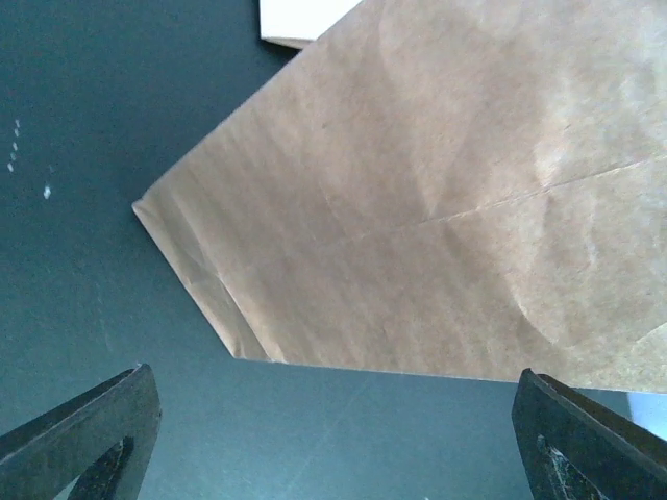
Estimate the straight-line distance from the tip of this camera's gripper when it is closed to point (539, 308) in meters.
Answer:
0.060

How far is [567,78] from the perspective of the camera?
8.2 centimetres

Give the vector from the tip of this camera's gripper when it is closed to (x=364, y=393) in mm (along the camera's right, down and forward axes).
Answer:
(24, 84, 244)

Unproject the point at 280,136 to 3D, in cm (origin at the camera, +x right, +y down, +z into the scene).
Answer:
(-1.9, -4.0, 14.2)

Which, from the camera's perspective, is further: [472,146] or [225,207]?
[225,207]

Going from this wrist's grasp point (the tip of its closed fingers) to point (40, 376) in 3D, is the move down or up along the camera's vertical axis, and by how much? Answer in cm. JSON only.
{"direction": "down", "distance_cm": 3.2}

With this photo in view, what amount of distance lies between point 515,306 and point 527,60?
6.4 centimetres

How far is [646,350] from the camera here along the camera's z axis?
0.097 metres

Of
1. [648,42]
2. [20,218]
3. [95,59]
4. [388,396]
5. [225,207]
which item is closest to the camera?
[648,42]

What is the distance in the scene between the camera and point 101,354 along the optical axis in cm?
23.0

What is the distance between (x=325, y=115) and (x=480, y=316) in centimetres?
7.8

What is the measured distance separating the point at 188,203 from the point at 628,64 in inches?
7.23

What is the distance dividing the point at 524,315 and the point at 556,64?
0.214ft

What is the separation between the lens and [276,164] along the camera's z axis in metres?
0.151

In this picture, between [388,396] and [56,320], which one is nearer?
[56,320]

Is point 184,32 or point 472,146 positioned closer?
point 472,146

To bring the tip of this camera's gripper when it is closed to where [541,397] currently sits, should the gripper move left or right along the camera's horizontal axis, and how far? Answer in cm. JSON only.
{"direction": "right", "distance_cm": 4.2}

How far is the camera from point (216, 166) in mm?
175

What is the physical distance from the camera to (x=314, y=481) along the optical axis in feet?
0.970

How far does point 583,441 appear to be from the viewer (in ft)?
0.228

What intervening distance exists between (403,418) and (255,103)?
0.310m

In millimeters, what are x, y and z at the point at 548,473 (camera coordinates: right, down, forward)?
(43, 44, 81)

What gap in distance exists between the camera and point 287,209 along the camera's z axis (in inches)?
6.40

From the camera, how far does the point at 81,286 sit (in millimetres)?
231

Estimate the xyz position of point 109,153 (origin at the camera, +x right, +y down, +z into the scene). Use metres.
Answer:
(-0.142, -0.063, 0.256)

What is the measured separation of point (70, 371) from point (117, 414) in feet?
0.582

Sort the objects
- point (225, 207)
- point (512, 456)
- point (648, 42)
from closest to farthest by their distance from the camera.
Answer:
1. point (648, 42)
2. point (225, 207)
3. point (512, 456)
